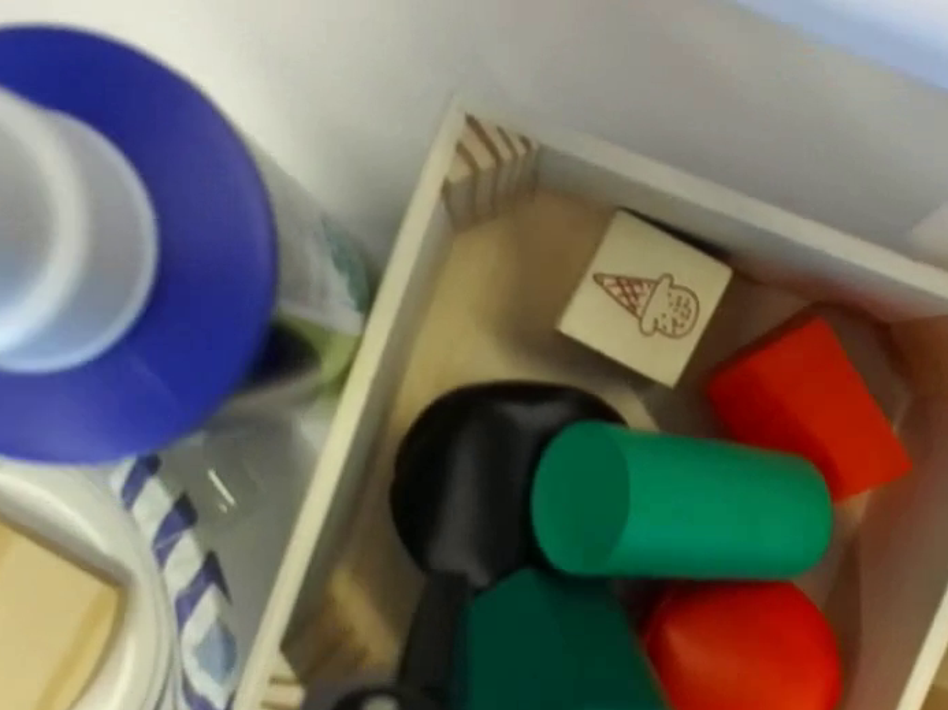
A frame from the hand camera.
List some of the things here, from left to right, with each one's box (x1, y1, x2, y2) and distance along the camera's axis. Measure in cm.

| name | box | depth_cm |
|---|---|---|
| black round object | [390, 382, 624, 588] | 22.0 |
| striped wooden block | [443, 116, 538, 230] | 19.9 |
| green cylinder | [531, 423, 833, 580] | 19.9 |
| wooden ice cream block | [559, 212, 732, 386] | 22.9 |
| red rectangular block | [706, 311, 910, 501] | 22.9 |

